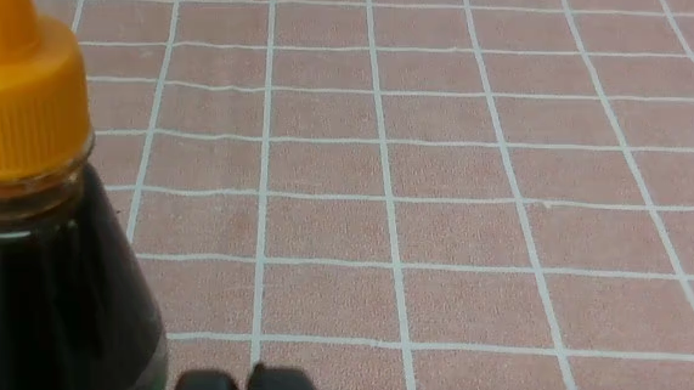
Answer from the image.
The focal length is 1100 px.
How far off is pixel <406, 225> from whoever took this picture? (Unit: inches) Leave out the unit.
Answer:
16.4
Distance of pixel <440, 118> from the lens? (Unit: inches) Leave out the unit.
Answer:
19.0
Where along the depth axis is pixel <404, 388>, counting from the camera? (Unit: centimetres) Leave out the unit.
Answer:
34.6
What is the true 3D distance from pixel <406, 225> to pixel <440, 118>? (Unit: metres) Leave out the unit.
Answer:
0.082
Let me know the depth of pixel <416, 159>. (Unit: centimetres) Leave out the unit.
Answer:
45.5
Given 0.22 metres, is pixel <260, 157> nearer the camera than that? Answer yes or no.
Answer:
No
